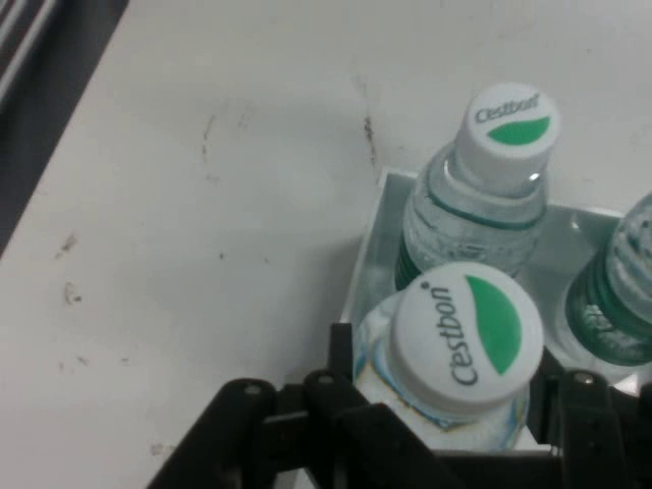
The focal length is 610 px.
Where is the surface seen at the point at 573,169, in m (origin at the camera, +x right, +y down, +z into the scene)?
(0.167, -0.050, 0.421)

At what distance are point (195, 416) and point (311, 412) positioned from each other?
25.9 cm

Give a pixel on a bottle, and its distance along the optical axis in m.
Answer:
[463,350], 0.135 m

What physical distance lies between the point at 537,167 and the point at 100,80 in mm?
376

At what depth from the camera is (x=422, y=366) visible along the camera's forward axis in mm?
133

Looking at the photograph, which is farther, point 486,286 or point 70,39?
point 70,39

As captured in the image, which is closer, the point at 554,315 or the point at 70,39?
the point at 554,315

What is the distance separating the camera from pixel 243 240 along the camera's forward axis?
1.357 ft

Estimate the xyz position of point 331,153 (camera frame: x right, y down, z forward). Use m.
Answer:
(0.003, -0.065, 0.438)

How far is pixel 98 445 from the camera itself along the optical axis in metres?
0.36

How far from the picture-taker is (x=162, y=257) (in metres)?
0.41

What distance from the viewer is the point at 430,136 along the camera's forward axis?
0.44 metres

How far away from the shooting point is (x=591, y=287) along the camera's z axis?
30.7cm

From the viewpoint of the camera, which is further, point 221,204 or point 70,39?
point 70,39

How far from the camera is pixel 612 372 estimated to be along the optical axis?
0.34m

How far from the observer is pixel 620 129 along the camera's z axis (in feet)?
1.41

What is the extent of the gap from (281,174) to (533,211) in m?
0.22

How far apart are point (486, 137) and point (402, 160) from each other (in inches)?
8.79
